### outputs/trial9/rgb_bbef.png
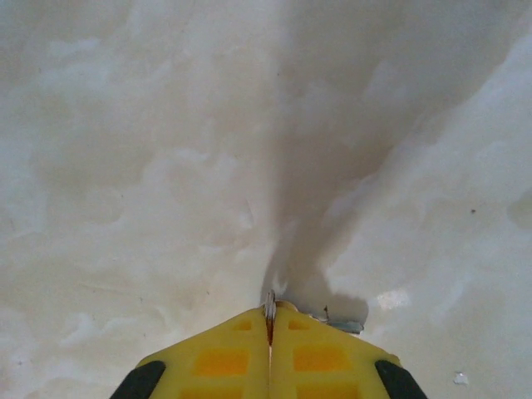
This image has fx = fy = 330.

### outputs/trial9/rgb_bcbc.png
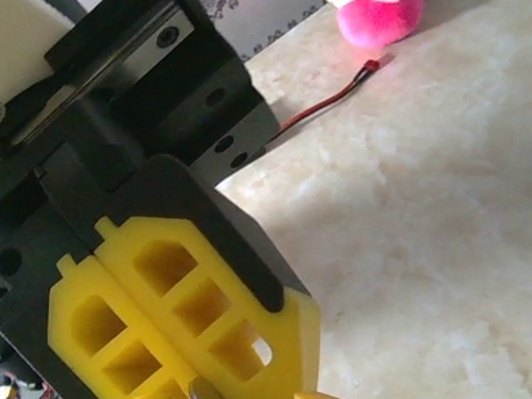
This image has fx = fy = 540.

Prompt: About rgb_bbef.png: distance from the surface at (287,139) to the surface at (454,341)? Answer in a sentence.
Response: The actual distance between the surface at (287,139) and the surface at (454,341) is close to 3.3 in.

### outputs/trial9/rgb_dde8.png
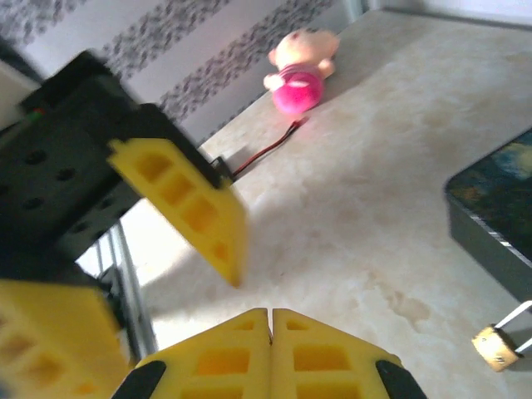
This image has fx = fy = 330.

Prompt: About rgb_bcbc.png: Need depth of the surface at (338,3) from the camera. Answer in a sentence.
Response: The camera sees the surface at (338,3) at a depth of 22.7 in.

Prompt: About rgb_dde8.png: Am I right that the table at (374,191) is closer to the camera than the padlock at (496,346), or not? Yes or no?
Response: no

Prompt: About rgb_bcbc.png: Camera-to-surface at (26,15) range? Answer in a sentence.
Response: Measured from the camera, the surface at (26,15) is 4.1 in away.

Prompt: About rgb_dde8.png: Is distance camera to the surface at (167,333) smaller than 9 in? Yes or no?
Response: no

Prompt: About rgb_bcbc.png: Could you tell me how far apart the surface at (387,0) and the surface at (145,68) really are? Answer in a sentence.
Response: A straight line from the surface at (387,0) to the surface at (145,68) would be 18.7 in long.

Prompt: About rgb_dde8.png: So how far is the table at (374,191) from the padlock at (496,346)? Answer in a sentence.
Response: The distance of the table at (374,191) from the padlock at (496,346) is about 8.7 in.

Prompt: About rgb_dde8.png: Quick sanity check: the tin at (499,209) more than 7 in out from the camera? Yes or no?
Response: yes

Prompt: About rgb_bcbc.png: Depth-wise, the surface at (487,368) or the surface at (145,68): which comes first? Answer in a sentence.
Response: For the surface at (487,368) versus the surface at (145,68), closer to the camera is the surface at (145,68).

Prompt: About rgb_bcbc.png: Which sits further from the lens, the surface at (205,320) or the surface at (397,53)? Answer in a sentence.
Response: Measured from the camera, the farther of the surface at (397,53) and the surface at (205,320) is the surface at (397,53).

